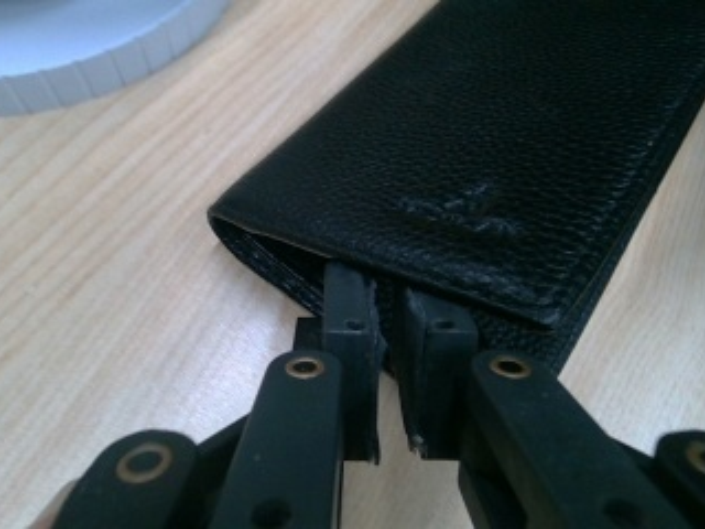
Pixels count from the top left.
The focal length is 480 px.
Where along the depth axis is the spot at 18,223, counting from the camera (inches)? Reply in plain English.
I'd estimate 5.2 inches.

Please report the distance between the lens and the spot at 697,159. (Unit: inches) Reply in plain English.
It's about 6.9 inches away.

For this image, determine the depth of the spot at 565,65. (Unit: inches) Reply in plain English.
Roughly 5.0 inches from the viewpoint.

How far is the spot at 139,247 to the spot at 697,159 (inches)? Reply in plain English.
It's about 7.5 inches.

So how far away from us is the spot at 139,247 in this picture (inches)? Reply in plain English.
Looks like 5.3 inches.

